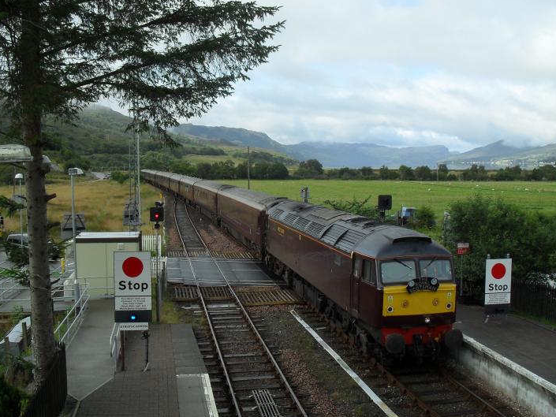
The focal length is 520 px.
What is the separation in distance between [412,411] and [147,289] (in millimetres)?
6040

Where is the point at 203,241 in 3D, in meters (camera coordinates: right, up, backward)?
(-4.62, -2.04, -32.19)

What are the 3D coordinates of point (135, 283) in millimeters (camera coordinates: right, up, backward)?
(-3126, -1641, -11431)

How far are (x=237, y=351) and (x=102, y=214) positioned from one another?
33.1 m

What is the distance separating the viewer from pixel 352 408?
10.4 metres

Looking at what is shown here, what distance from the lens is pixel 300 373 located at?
12.2 m

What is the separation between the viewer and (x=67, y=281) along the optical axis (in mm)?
17852

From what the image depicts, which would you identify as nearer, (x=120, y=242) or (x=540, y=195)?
(x=120, y=242)

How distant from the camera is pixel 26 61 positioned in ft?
25.1

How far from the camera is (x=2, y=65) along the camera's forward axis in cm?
758

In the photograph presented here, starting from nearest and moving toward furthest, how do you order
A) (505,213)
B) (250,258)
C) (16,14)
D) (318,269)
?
(16,14)
(318,269)
(505,213)
(250,258)

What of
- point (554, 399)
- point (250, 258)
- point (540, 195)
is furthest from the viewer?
point (540, 195)

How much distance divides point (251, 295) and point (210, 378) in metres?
7.47

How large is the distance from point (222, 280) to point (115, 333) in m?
8.67

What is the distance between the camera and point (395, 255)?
1174 centimetres

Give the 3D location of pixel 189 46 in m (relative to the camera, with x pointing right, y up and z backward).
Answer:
(-1.54, 2.81, -9.08)

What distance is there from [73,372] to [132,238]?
727cm

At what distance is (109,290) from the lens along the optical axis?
1782cm

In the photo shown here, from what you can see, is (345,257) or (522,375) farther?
(345,257)

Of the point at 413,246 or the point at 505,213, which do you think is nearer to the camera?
the point at 413,246

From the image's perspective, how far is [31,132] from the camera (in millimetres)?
8791

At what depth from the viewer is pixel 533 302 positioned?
678 inches

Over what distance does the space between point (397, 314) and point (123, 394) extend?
5920mm
